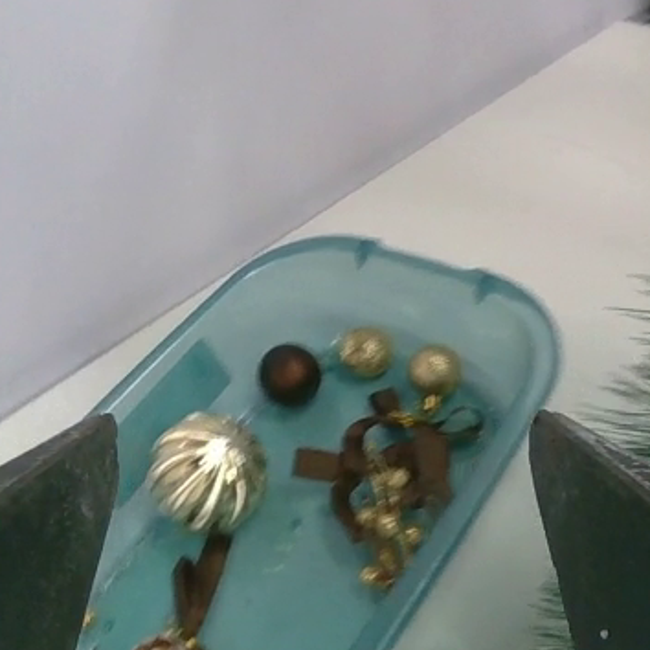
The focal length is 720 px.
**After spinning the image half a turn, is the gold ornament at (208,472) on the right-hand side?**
yes

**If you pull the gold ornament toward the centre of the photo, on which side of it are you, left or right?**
right

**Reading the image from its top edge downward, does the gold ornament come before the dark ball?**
no

